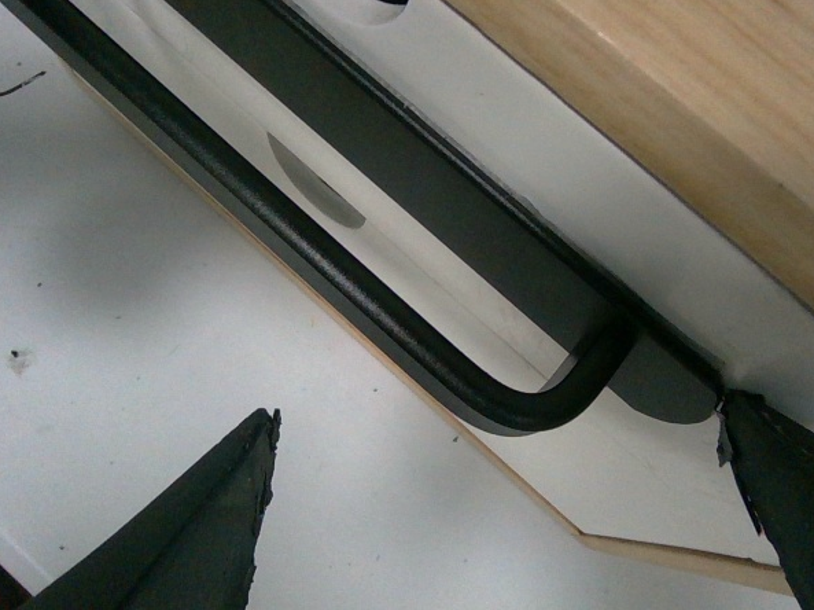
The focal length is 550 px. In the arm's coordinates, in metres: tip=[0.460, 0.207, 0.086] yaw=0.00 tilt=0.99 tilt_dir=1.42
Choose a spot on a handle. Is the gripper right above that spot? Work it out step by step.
Handle: at (404, 322)
Spot straight below the gripper: (474, 409)
Gap right in the image ≈ -0.016 m
Gap up in the image ≈ 0.012 m
Image right, in the arm's axes = (cos(yaw), sin(yaw)) = (cos(0.00), sin(0.00)) = (1.000, 0.000)
Image up, in the arm's axes = (-sin(yaw), cos(yaw)) = (0.000, 1.000)
Move = gap right · image right + gap up · image up = -0.016 · (1.000, 0.000) + 0.012 · (0.000, 1.000) = (-0.016, 0.012) m
Goal = tip + move = (0.460, 0.207) + (-0.016, 0.012) = (0.444, 0.219) m
Distance to move = √((-0.016)² + 0.012²) = 0.02000 m
Lined up (within 0.02 m)? 0.02000 ≥ 0.02, so no
